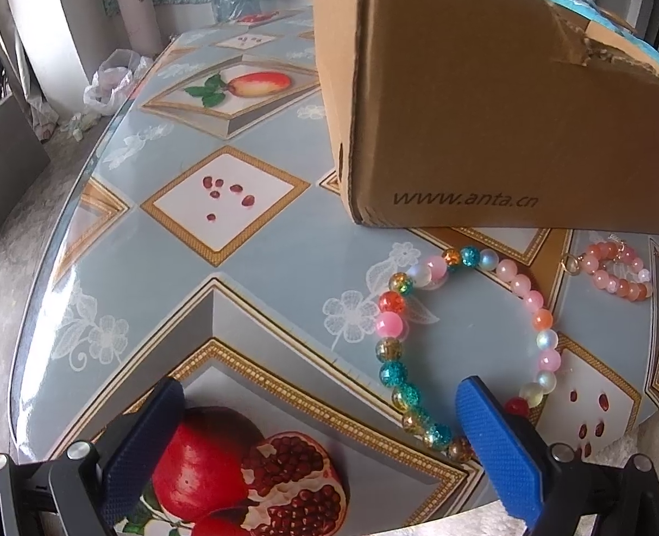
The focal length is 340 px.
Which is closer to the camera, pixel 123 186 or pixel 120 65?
pixel 123 186

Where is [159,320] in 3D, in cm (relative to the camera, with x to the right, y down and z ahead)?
(-7.3, 2.2, 12.9)

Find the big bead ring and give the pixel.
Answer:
[467,349]

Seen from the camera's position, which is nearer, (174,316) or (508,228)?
(174,316)

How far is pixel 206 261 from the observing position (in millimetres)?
146

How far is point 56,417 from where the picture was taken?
99 mm

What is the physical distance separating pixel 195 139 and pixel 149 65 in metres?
1.59

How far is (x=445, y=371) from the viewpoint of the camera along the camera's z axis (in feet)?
0.39

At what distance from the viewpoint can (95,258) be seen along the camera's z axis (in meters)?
0.15

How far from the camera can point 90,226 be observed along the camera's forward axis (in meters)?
0.16

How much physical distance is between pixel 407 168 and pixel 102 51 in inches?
78.59

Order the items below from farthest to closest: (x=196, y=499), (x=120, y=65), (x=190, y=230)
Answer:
(x=120, y=65), (x=190, y=230), (x=196, y=499)

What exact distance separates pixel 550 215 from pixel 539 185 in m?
0.03

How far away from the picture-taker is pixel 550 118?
10.2 centimetres

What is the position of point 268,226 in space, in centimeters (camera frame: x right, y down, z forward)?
(-2.9, -2.0, 15.8)

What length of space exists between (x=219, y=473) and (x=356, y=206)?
0.398 ft

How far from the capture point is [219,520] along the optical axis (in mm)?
87

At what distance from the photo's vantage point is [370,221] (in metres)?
0.15
